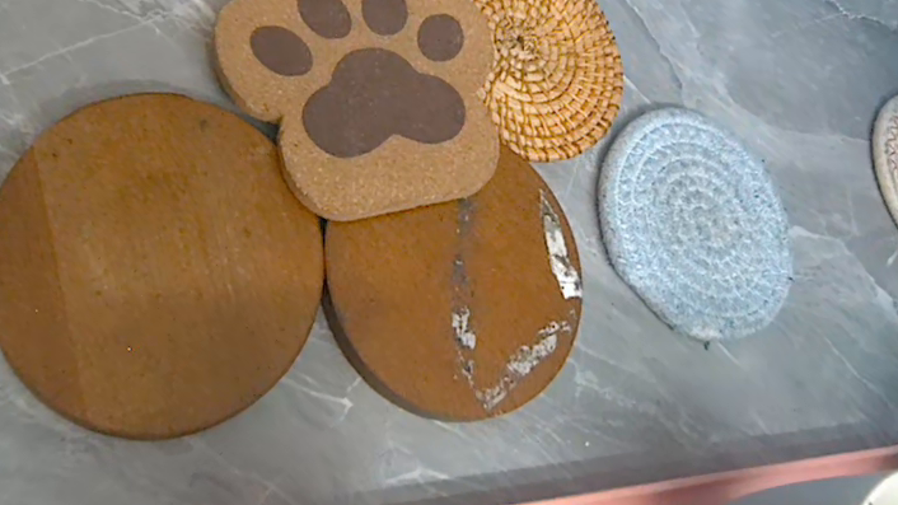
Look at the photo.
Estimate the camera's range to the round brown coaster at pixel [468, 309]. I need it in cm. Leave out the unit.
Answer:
33.0
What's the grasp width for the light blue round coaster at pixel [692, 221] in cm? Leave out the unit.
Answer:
10.9
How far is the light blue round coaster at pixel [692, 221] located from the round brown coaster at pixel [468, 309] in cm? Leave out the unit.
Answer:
12.8
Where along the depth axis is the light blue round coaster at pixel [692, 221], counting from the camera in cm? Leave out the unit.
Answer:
39.8
